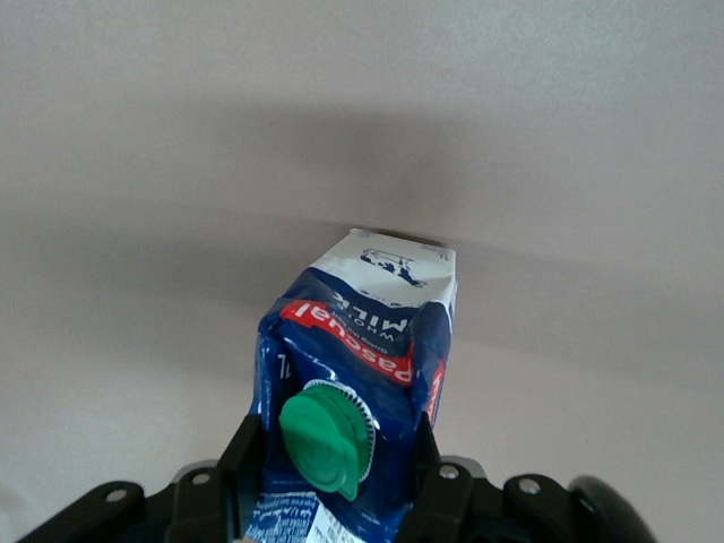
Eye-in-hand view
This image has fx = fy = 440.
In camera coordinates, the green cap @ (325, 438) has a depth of 5 in.
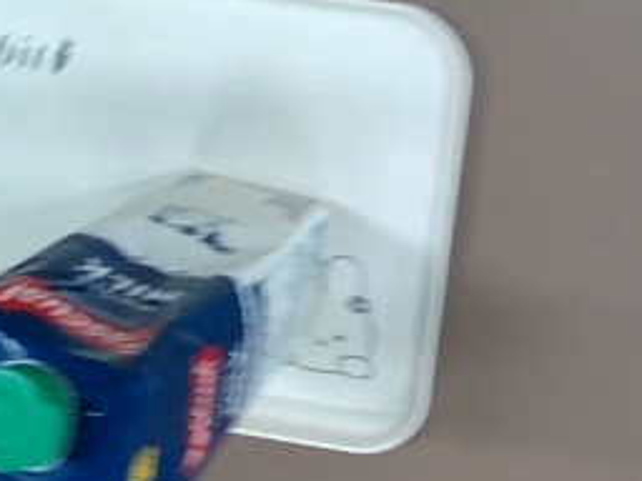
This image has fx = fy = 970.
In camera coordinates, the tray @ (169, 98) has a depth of 19 in.
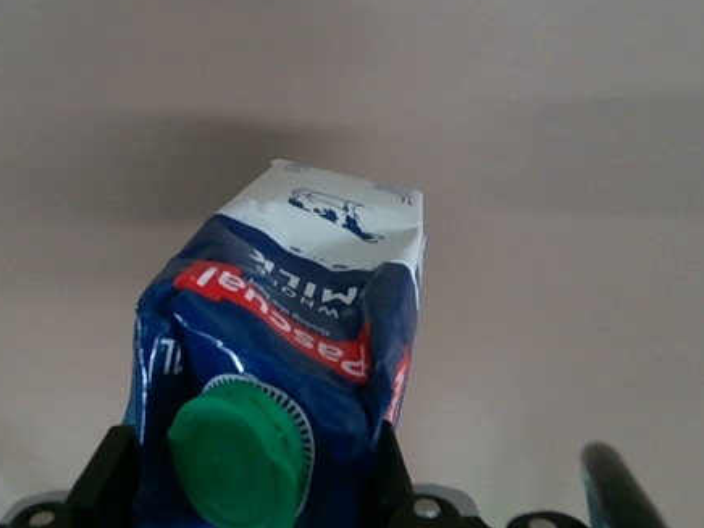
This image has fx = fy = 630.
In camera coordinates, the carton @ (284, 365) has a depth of 5 in.
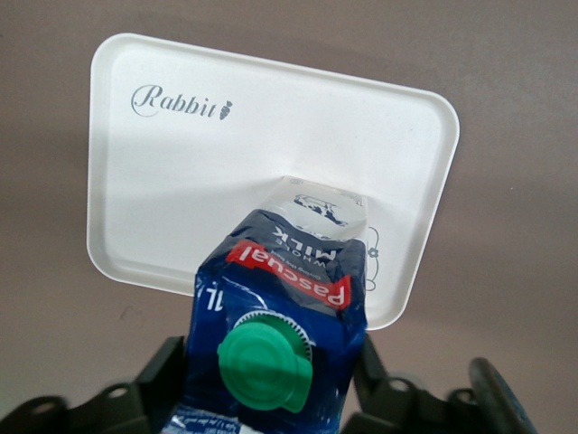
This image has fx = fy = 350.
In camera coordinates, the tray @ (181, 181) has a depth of 12 in.
